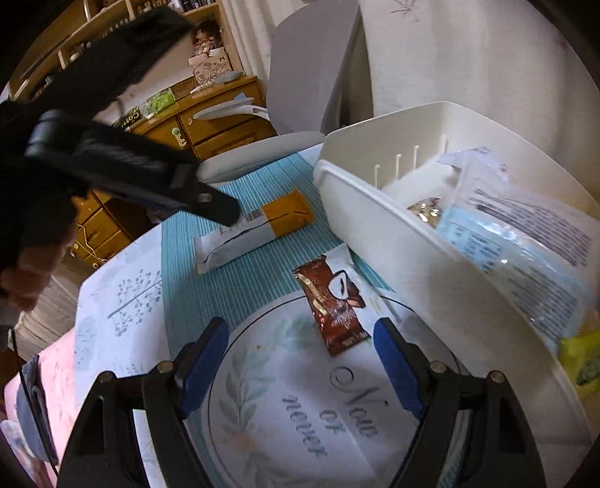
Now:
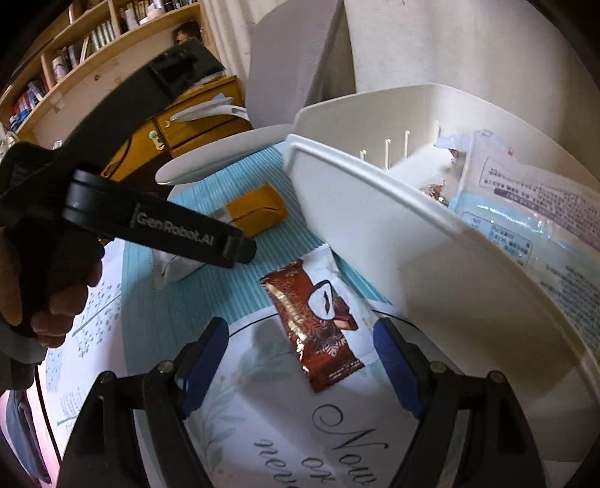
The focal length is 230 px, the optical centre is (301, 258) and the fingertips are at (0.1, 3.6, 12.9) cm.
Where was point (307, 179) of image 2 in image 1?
[333, 195]
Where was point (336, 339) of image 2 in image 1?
[348, 314]
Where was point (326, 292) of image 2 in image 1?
[342, 279]
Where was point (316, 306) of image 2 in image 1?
[334, 289]
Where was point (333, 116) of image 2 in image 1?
[353, 139]
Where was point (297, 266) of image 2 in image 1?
[321, 260]
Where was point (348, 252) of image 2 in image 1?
[362, 252]
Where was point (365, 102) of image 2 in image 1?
[380, 124]
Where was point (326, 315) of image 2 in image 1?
[341, 296]
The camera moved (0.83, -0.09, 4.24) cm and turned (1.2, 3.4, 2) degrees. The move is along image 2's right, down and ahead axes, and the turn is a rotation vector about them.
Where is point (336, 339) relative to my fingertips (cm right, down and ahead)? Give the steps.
In image 1: (348, 314)
Lens distortion: small
Corrected for the turn = (348, 314) rotated by (-1.2, -3.4, -2) degrees = (336, 317)
Disparity in y = 317 - 339 = -22 px
Pixels from centre = 317 - 258 = 59 px
Depth = (focal length * move down - pixels from centre * move ahead) / disparity = (230 * (-0.09) - 59 * 4.24) / (-22) = (-20.7 - 250.16) / (-22) = -270.86 / (-22) = 12.3 cm
Right of the camera ~ 2.0 cm
Down from the camera ~ 4.6 cm
Offset = (right, down, depth) - fingertips = (2.0, 4.6, 12.3) - (0.1, 3.6, 12.9) = (1.9, 1.0, -0.6) cm
Between the fingers? yes
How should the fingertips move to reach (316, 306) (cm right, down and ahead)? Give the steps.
In image 1: (334, 289)
Lens distortion: small
Corrected for the turn = (334, 289) rotated by (-1.2, -3.4, -2) degrees = (321, 293)
Disparity in y = 293 - 306 = -13 px
Pixels from centre = 293 - 258 = 35 px
Depth = (focal length * move down - pixels from centre * move ahead) / disparity = (230 * (-0.09) - 35 * 4.24) / (-13) = (-20.7 - 148.4) / (-13) = -169.1 / (-13) = 13.0 cm
Right of the camera = (x - centre x) * depth / focal length = (316 - 301) * 13.0 / 230 = 0.8 cm
Down from the camera = (y - centre y) * depth / focal length = (306 - 258) * 13.0 / 230 = 2.7 cm
Offset = (right, down, depth) - fingertips = (0.8, 2.7, 13.0) - (0.1, 3.6, 12.9) = (0.7, -0.9, 0.1) cm
Between the fingers? yes
